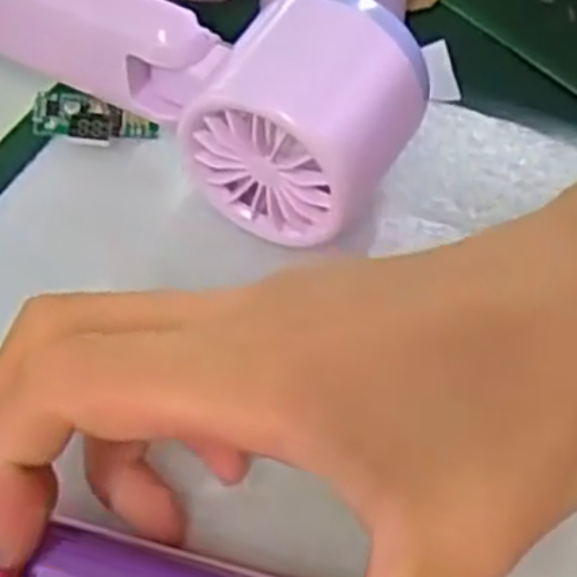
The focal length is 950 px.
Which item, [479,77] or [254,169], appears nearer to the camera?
[254,169]

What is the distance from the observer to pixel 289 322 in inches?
6.95

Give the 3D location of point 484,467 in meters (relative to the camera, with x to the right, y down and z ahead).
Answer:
(0.036, 0.033, 0.175)

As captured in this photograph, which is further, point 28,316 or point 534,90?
point 534,90

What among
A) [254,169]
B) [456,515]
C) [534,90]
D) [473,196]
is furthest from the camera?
[534,90]

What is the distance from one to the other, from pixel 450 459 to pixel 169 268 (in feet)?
0.41

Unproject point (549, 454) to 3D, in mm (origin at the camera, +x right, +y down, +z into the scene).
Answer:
(48, 31, 175)

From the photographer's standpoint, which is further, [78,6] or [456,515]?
[78,6]

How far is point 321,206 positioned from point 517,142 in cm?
8.6

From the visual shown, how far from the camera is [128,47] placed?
0.27 m

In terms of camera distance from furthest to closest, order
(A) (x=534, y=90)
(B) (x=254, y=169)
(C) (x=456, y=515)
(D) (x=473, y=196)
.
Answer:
1. (A) (x=534, y=90)
2. (D) (x=473, y=196)
3. (B) (x=254, y=169)
4. (C) (x=456, y=515)

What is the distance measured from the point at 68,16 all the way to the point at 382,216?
108mm

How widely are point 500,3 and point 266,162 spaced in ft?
0.57

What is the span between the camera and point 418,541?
0.581 ft

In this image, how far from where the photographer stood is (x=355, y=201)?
0.836 feet

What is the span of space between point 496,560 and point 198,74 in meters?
0.16

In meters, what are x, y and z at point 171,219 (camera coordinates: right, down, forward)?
(-0.035, -0.021, 0.287)

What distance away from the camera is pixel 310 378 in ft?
0.56

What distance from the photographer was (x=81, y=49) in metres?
0.28

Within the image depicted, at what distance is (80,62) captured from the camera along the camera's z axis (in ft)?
0.94

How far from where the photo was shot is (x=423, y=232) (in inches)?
11.23

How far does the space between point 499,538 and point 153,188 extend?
0.16 metres

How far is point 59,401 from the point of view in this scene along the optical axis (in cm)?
16.7
